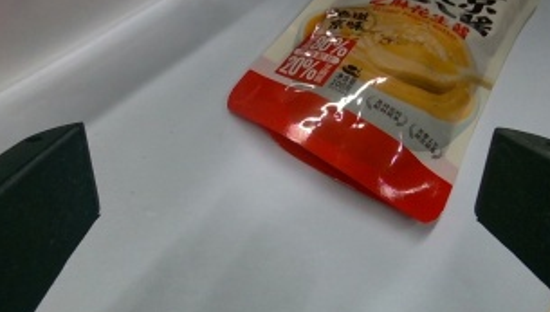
(1) Checking: how far is the spot at pixel 444,291 from my camera right now?
Solution: 13.8cm
(2) How far are the spot at pixel 444,291 and the spot at pixel 146,145 from each other?
Solution: 12.2cm
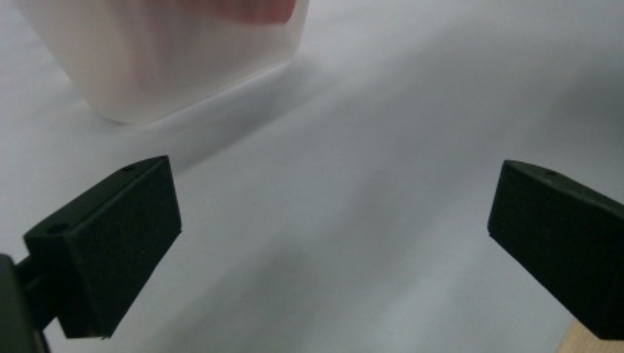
(3) Checking: how far is the spot at pixel 464,119 from my camera right now?
Solution: 20.4cm
(4) How far are the spot at pixel 311,250 and the spot at pixel 377,336 from each other?
Solution: 4.4cm
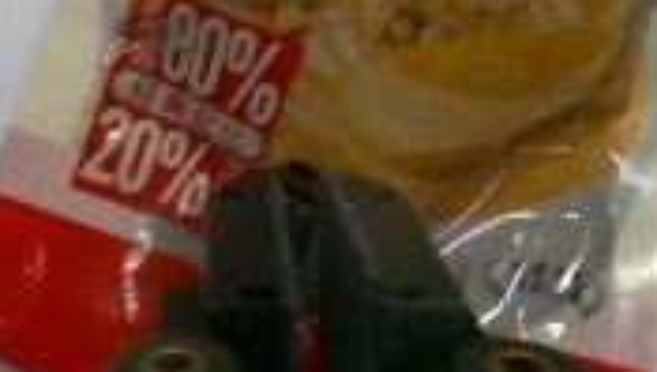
(5) Checking: how far is the spot at pixel 640,287 from my camera right now?
Solution: 10.5cm
(6) How far are the spot at pixel 65,313 and the spot at pixel 58,118 from each other?
Solution: 2.5cm
